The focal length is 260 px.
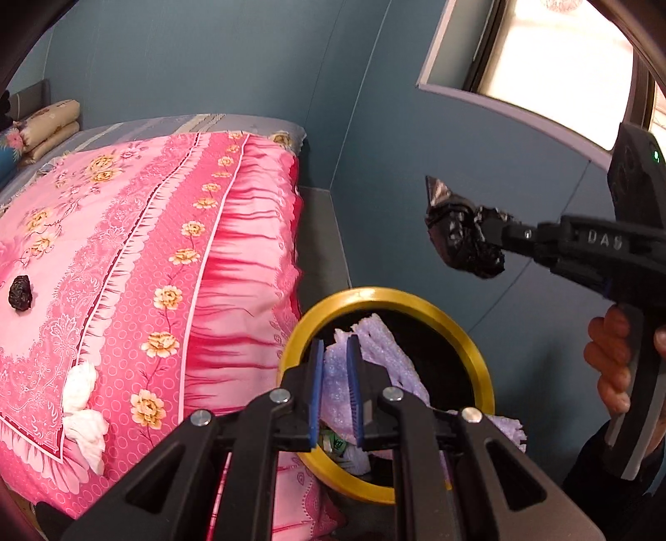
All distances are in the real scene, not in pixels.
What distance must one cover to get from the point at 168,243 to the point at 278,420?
45.1 centimetres

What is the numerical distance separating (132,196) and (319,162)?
136.6 cm

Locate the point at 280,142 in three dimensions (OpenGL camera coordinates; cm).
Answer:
(-20.4, 54.0, -86.7)

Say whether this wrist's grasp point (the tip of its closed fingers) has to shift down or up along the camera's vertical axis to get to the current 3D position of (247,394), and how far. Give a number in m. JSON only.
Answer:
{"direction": "down", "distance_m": 0.095}

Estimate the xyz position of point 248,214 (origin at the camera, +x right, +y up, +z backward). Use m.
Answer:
(-0.180, 0.146, -0.509)

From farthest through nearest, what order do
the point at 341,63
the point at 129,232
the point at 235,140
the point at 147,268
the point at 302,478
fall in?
1. the point at 341,63
2. the point at 235,140
3. the point at 129,232
4. the point at 147,268
5. the point at 302,478

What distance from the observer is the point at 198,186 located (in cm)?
54.5

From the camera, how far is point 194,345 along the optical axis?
289 millimetres

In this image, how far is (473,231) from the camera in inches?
6.02

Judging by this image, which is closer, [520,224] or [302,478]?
[520,224]

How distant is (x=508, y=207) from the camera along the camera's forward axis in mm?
366

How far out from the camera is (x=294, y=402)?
3.06 inches

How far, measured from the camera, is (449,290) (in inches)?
20.69

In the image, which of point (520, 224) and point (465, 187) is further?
point (465, 187)

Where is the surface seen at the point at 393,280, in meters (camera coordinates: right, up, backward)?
(0.187, 0.008, -0.782)

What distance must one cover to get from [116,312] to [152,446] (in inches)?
8.23

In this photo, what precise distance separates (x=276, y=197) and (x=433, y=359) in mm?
483

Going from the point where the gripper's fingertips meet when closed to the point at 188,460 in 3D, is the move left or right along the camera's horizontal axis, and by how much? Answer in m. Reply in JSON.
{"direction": "left", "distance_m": 0.038}

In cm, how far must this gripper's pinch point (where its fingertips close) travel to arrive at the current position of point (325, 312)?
16.8

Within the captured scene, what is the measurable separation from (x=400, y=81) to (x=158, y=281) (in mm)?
1064

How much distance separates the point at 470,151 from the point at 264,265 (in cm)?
49.7

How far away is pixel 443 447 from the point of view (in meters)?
0.064

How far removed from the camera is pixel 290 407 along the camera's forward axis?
7.5cm

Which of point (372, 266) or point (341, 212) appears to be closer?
point (372, 266)

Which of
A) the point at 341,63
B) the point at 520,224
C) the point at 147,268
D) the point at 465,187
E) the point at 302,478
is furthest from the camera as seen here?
the point at 341,63

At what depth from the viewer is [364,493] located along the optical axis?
164mm

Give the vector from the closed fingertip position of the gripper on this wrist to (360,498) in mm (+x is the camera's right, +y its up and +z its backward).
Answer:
(24, -151, -32)
